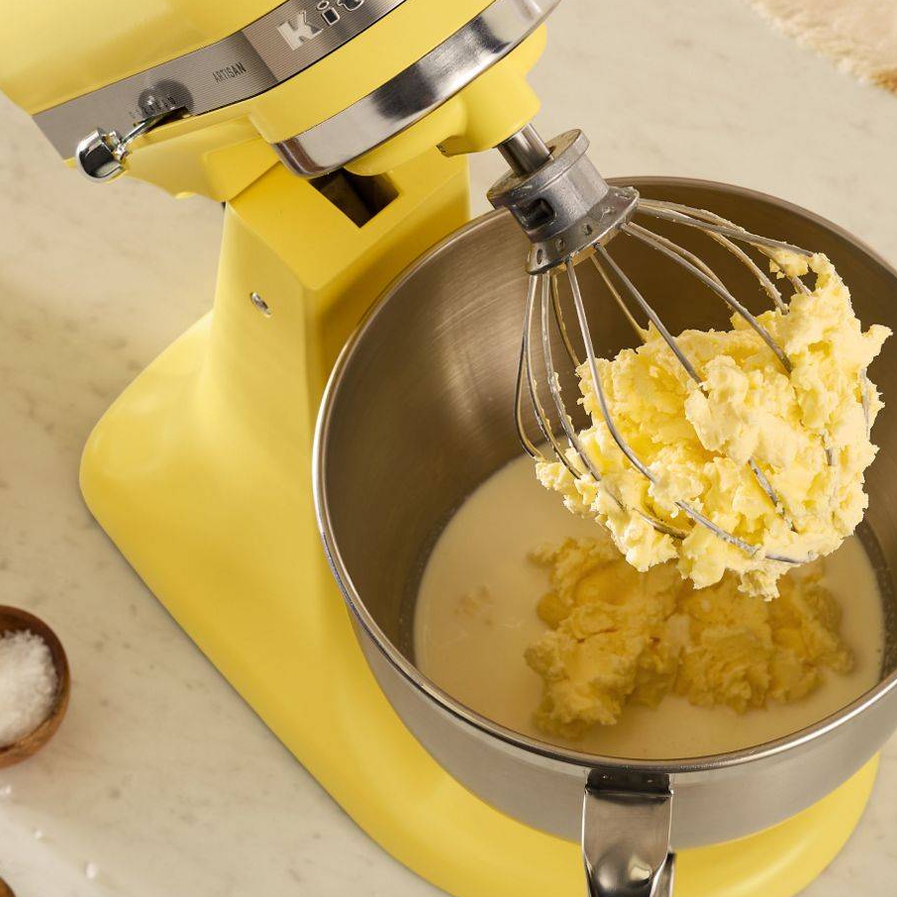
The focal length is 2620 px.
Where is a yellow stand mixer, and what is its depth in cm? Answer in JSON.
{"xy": [335, 163], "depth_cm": 77.6}
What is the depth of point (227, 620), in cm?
99.3
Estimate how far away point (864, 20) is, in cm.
117.0
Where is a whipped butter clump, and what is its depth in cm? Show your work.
Pixel: (734, 438)
Opposite edges: (607, 530), (886, 330)
Span in pixels = sqrt((886 - 607)**2 + (530 - 330)**2) = 343 px
Actual span ~ 10.9 cm
Depth = focal length * actual span / span in pixels = 2620 * 10.9 / 343 = 83.3 cm
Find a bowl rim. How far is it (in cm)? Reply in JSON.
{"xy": [602, 759], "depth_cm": 77.8}
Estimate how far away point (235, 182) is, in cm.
85.1
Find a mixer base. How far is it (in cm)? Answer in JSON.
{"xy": [336, 686], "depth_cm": 96.1}
